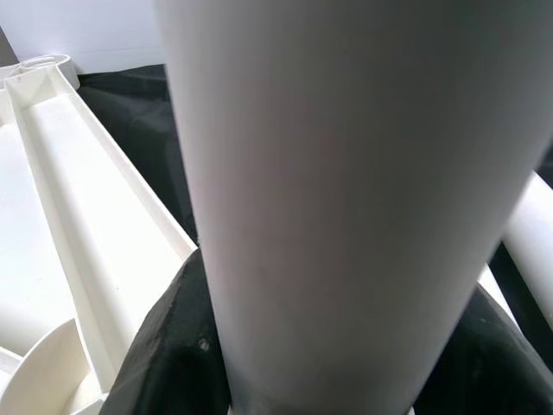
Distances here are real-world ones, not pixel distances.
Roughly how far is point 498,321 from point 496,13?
0.051 meters

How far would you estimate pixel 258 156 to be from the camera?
1.85 inches

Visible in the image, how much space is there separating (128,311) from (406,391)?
5.34 inches

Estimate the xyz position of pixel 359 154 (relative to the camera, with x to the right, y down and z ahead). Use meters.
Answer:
(0.010, -0.006, 0.044)

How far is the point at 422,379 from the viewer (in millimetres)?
62

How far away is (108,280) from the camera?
6.88 inches

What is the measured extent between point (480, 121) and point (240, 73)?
0.098ft

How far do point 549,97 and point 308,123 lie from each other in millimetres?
29

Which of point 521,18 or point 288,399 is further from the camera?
point 288,399

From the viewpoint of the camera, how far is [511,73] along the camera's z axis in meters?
0.039

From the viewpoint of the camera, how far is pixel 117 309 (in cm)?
16.2

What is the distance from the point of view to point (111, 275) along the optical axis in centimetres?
17.7

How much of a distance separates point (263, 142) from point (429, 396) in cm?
5.5

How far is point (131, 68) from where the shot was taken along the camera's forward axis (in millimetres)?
389

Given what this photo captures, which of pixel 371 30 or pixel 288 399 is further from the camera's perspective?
pixel 288 399

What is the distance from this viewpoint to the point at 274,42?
0.134 feet

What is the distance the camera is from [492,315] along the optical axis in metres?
0.063

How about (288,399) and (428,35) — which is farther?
(288,399)

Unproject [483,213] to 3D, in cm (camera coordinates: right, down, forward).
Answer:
(3.0, 0.2, 5.0)

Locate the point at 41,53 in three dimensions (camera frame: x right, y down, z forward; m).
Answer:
(-0.250, -0.158, 0.370)
